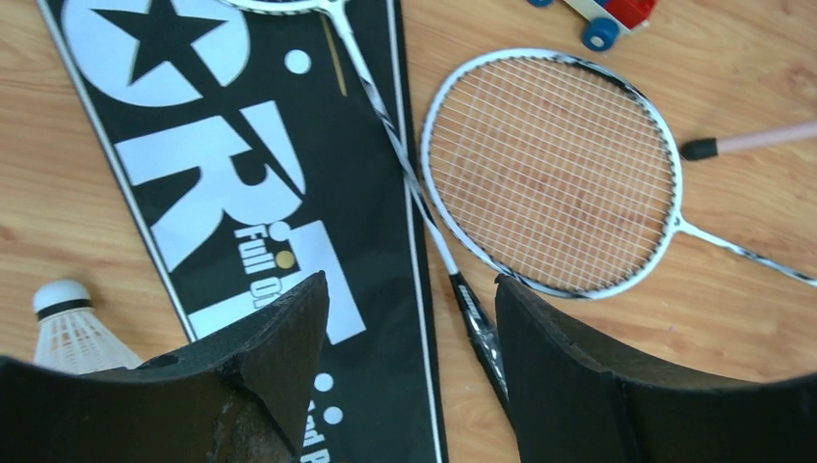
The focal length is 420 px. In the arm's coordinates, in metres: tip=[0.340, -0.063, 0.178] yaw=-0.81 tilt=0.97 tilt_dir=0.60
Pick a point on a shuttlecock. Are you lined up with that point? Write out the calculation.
Shuttlecock: at (67, 323)
Spot straight below the gripper: (364, 272)
Gap right in the picture ~ -0.175 m
Gap up in the picture ~ -0.031 m
Picture right, in the arm's axes = (cos(yaw), sin(yaw)) = (cos(-0.81), sin(-0.81)) = (0.689, -0.724)
Picture up, in the arm's axes = (-sin(yaw), cos(yaw)) = (0.724, 0.689)
Move = gap right * picture right + gap up * picture up = -0.175 * (0.689, -0.724) + (-0.031) * (0.724, 0.689) = (-0.143, 0.105) m
Target = tip + move = (0.340, -0.063) + (-0.143, 0.105) = (0.197, 0.042) m
Length of the move = sqrt((-0.143)**2 + 0.105**2) = 0.177 m
Lined up (within 0.02 m)? 0.177 >= 0.02, so no
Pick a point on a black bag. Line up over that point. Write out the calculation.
Black bag: at (241, 174)
Spot straight below the gripper: (364, 272)
Gap right in the picture ~ -0.084 m
Gap up in the picture ~ 0.064 m
Picture right, in the arm's axes = (cos(yaw), sin(yaw)) = (cos(-0.81), sin(-0.81)) = (0.689, -0.724)
Picture up, in the arm's axes = (-sin(yaw), cos(yaw)) = (0.724, 0.689)
Move = gap right * picture right + gap up * picture up = -0.084 * (0.689, -0.724) + 0.064 * (0.724, 0.689) = (-0.012, 0.105) m
Target = tip + move = (0.340, -0.063) + (-0.012, 0.105) = (0.328, 0.042) m
Length of the move = sqrt((-0.012)**2 + 0.105**2) = 0.106 m
Lined up before moving (within 0.02 m)? 0.106 >= 0.02, so no
